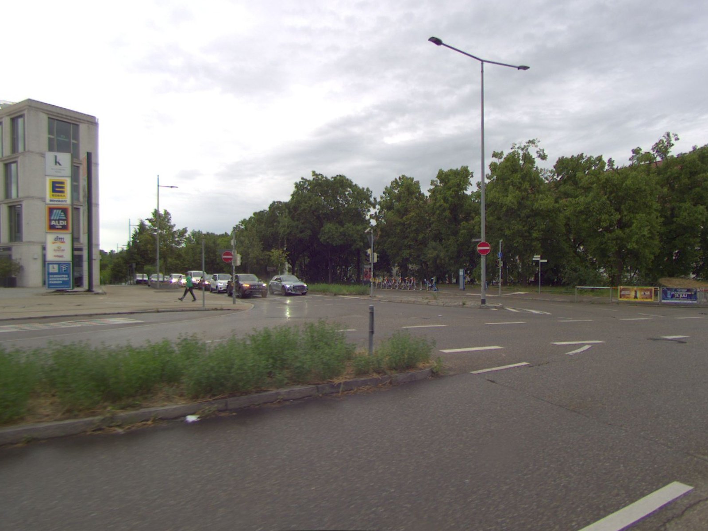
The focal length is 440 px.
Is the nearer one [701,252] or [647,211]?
[647,211]

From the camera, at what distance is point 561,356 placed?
25.9ft

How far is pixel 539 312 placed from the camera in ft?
52.5

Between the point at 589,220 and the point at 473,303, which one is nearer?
the point at 473,303

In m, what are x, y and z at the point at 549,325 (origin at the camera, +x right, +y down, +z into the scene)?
(5.44, 1.60, 12.40)

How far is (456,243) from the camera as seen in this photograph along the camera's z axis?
45.8 m

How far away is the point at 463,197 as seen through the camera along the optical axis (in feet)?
181

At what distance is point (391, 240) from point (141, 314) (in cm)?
3523

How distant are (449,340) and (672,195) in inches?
1516

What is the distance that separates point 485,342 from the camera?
9.26 meters

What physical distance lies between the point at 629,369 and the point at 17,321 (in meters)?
15.8

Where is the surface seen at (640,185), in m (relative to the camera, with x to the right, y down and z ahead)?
(21.28, -5.76, 33.64)

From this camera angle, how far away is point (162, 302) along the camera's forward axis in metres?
20.5

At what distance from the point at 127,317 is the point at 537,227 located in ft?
113

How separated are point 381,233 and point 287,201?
12.3 meters

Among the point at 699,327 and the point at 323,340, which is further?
the point at 699,327

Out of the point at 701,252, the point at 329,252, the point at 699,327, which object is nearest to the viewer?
the point at 699,327

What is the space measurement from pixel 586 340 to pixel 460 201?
38.7m

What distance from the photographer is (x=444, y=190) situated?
152ft

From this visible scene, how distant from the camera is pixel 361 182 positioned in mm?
53312

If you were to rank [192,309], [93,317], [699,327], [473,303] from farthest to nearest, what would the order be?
[473,303] → [192,309] → [93,317] → [699,327]

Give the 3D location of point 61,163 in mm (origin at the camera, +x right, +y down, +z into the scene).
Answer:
(-20683, -6906, 29914)

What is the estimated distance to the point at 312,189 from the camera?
5291 cm
